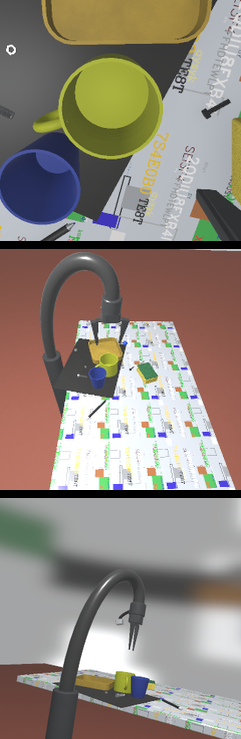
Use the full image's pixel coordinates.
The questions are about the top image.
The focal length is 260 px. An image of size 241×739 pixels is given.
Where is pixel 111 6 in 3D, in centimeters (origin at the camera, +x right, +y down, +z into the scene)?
(-0.9, -11.8, 26.1)

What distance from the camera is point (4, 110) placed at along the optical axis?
284 millimetres

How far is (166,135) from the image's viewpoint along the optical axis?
30.9cm

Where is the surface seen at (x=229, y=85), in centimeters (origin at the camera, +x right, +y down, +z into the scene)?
(12.0, -3.9, 29.3)

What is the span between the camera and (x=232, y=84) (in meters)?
0.293

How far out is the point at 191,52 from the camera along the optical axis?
0.281 m

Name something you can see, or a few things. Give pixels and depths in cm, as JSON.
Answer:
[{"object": "cup", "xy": [41, 180], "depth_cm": 29.7}, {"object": "mug", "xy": [107, 108], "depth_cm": 29.2}, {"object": "bolt", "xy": [215, 109], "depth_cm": 29.2}, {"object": "nut", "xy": [9, 51], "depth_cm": 27.1}]

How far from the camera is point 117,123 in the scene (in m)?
0.298

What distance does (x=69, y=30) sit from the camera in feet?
0.874

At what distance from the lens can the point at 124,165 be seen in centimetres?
31.8

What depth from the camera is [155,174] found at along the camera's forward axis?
1.064 ft
